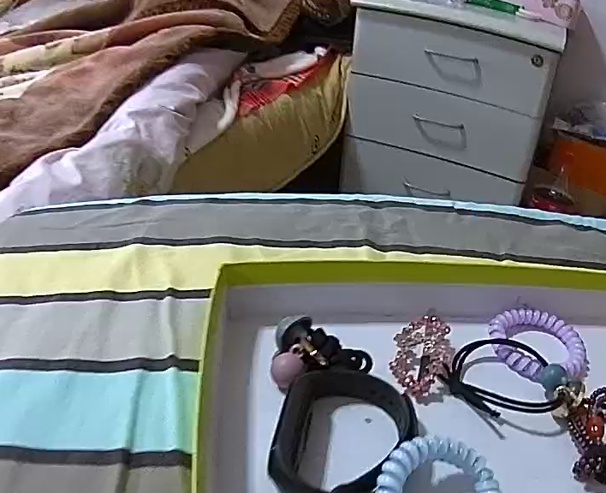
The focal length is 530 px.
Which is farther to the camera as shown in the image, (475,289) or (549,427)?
(475,289)

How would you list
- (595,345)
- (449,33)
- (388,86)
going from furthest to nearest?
1. (388,86)
2. (449,33)
3. (595,345)

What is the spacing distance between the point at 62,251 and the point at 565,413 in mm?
303

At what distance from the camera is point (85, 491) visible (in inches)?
6.95

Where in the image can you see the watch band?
[336,447]

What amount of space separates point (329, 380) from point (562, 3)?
1179 mm

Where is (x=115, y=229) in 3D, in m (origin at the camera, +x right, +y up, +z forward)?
(-0.123, 0.015, 0.334)

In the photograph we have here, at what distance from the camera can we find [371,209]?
363 mm

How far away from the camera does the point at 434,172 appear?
1.058 m

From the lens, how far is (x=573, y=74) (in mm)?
1209

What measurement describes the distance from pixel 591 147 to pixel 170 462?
118.5 centimetres

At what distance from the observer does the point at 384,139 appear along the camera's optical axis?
1.073 meters

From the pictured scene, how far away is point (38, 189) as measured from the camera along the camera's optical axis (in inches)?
19.64

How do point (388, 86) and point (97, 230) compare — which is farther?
point (388, 86)

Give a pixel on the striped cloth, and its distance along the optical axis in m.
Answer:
[28,400], 0.214 m

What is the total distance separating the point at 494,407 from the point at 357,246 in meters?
0.138

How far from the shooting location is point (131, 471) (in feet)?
0.610

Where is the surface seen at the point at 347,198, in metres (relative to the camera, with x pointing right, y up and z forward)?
(0.031, 0.035, 0.376)

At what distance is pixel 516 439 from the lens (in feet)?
0.664
